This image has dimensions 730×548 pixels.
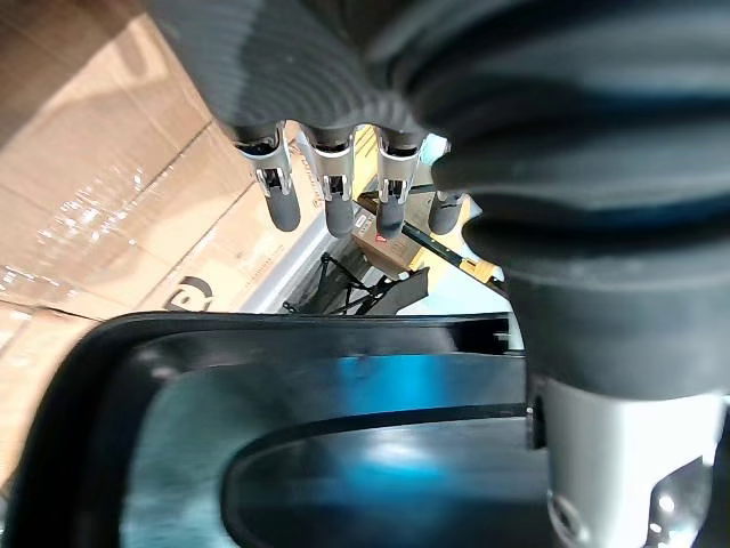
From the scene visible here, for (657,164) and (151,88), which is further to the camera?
(151,88)

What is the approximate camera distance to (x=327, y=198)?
169 millimetres

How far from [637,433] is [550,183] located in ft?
0.138

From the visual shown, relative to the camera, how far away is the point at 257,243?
0.420 metres

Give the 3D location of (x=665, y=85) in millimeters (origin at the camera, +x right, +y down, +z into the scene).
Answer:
(39, -27, 46)

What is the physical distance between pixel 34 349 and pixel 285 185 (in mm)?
264

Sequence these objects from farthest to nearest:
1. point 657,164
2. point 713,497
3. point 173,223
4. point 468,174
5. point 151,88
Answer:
point 173,223 > point 151,88 > point 713,497 > point 468,174 > point 657,164

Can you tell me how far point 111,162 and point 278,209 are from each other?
14.6 cm

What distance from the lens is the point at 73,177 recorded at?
21.1 cm

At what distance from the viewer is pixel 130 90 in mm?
206

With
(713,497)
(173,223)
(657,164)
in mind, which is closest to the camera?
(657,164)

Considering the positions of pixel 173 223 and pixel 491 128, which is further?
pixel 173 223

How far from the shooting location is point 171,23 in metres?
0.068

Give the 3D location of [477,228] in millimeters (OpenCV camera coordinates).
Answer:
(22, -12, 72)

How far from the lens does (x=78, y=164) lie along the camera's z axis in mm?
208

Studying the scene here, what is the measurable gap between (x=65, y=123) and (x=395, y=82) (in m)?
0.217

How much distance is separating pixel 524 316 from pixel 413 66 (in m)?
0.051

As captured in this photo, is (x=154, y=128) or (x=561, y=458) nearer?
(x=561, y=458)

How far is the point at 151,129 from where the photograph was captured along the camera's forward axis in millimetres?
230

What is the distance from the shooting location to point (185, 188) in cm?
28.1

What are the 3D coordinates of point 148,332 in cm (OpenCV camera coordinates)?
(-10.7, 2.2, 16.4)

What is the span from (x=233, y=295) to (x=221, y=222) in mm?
134

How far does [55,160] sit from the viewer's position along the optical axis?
0.647 feet
